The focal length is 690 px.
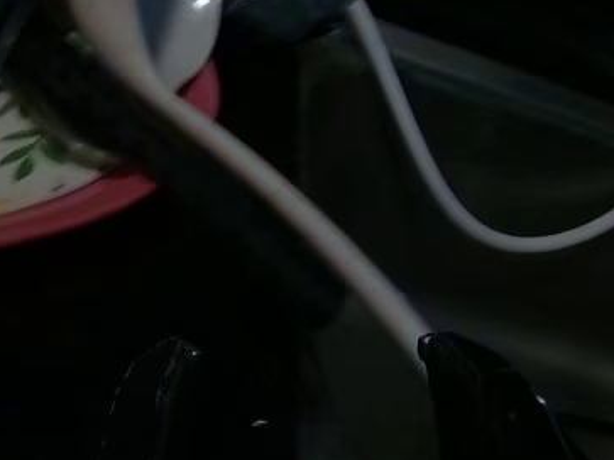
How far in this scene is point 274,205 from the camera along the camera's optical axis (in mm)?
148

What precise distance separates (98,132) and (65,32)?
0.039 m

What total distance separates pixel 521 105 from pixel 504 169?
0.153ft

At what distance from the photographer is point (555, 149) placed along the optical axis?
49.6 cm

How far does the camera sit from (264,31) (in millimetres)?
279

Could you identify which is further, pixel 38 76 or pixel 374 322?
pixel 38 76

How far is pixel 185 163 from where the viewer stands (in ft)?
0.556

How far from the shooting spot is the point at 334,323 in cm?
14.1

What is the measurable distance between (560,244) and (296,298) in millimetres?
393

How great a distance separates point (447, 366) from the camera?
0.099 m

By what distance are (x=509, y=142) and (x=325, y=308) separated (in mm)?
383

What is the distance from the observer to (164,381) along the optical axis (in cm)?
8.7

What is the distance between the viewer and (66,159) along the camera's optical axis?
0.174 meters

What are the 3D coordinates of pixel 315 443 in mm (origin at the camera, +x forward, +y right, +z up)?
(147, 2, -46)

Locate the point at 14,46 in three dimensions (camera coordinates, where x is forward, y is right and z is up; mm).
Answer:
(193, -84, 53)

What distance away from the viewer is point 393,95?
44.0 cm

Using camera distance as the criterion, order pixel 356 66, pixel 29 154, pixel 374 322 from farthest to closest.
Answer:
1. pixel 356 66
2. pixel 29 154
3. pixel 374 322

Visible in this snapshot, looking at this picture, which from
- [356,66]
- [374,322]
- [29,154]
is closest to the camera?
[374,322]

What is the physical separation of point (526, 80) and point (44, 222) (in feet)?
1.367

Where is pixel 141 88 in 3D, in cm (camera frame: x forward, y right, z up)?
(17.9, -4.4, 3.7)

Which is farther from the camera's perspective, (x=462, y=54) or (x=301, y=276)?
(x=462, y=54)

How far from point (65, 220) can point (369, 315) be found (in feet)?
0.219

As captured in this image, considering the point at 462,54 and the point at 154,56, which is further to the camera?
the point at 462,54
